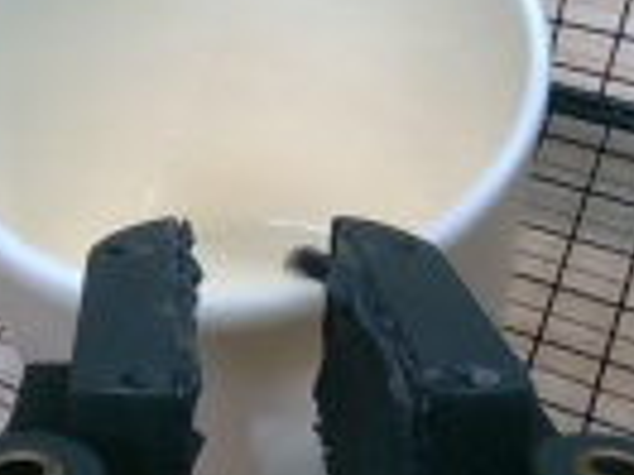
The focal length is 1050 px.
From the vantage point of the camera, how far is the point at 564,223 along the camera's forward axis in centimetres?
23.4

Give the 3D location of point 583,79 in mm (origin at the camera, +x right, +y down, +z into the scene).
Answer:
(62, -38, 259)

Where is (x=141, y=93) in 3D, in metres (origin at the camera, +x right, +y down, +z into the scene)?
(-0.030, -0.025, 0.177)

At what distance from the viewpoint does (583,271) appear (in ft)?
0.743

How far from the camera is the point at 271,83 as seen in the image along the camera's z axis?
0.598 ft

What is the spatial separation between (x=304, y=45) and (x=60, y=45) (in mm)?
41

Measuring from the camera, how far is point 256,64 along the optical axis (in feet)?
0.593

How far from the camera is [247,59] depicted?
0.180 m

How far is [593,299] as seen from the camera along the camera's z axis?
0.731 ft

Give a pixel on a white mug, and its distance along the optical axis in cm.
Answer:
(237,79), 18.2 cm

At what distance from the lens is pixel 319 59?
17.8cm

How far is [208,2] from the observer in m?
0.173
